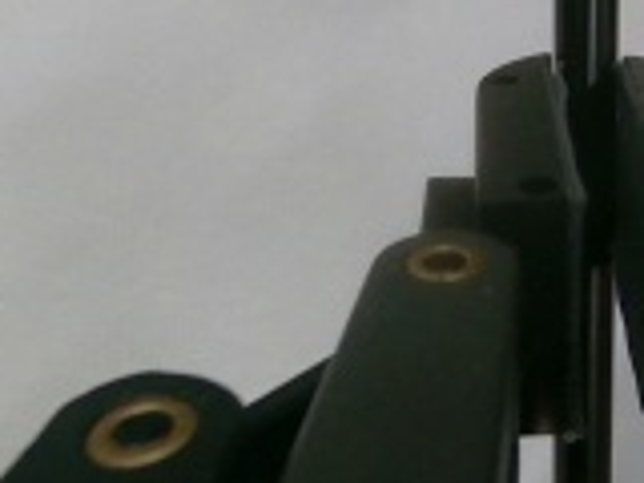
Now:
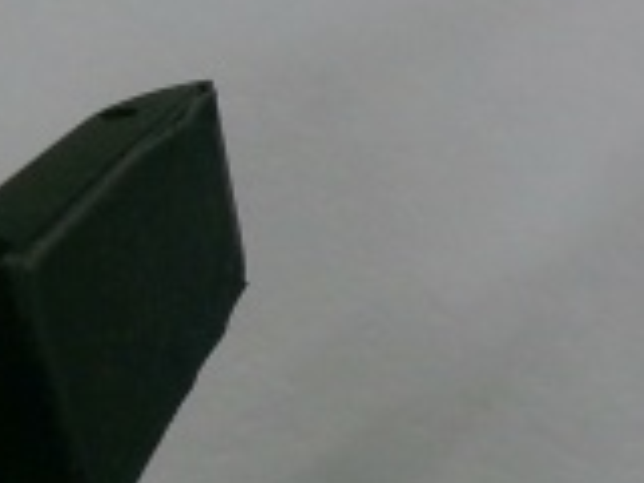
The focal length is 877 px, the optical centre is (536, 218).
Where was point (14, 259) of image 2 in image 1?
on the gripper
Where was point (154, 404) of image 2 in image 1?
on the gripper
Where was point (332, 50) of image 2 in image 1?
out of view
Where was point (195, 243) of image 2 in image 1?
on the gripper
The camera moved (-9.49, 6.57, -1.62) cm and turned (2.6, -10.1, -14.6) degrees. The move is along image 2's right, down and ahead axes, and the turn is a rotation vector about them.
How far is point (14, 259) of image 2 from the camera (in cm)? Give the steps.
Same point in image 1: it moves with the camera, so can't triangulate
Depth by eye ≈ 6.5 cm
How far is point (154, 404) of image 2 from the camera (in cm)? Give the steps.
Same point in image 1: it moves with the camera, so can't triangulate
Depth by eye ≈ 8.3 cm
